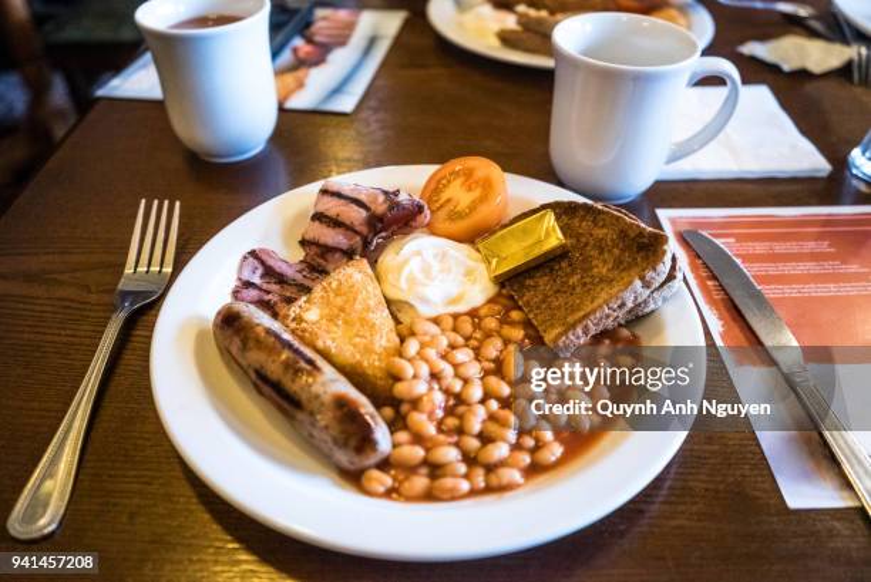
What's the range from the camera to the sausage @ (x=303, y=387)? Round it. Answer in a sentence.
That's 37 centimetres.
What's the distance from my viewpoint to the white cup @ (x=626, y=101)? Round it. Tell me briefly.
48 centimetres, roughly.
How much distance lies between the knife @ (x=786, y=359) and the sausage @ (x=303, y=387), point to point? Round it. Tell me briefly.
Roughly 23 centimetres in a straight line.
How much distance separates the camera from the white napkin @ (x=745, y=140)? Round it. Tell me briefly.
Close to 60 centimetres.
